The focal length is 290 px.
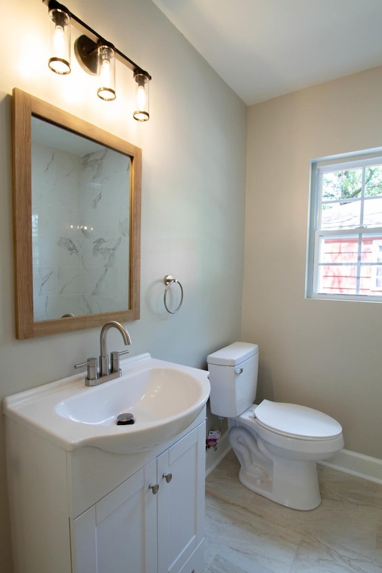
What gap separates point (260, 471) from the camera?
179 cm

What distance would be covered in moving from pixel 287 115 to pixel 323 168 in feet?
1.50

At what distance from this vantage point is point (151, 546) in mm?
965

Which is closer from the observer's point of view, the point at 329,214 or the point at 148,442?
the point at 148,442

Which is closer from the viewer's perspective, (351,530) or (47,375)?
(47,375)

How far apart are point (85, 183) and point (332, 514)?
6.95 ft

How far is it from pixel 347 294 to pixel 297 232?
56 centimetres

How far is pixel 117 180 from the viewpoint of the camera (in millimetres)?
1244

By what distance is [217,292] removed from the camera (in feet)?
6.53

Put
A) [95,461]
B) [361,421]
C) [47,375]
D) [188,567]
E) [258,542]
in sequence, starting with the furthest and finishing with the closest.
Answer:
[361,421]
[258,542]
[188,567]
[47,375]
[95,461]

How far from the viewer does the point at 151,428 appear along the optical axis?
29.5 inches

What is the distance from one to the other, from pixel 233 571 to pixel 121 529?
81 cm

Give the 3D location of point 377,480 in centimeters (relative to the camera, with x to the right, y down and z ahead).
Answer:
(122, 127, 187)

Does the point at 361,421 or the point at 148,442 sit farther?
the point at 361,421

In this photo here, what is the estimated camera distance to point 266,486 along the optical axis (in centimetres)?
175

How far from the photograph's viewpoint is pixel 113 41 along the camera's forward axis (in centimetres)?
121

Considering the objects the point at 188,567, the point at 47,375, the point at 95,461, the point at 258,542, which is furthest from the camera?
the point at 258,542

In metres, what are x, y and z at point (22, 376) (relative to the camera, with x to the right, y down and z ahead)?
(-0.54, 0.29, 0.92)

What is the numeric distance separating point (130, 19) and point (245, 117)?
121 cm

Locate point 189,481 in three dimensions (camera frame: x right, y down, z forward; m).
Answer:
(0.00, 0.79, 1.16)

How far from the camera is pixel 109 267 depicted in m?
1.23

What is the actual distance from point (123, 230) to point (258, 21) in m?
1.28

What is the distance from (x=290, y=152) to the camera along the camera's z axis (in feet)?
7.02
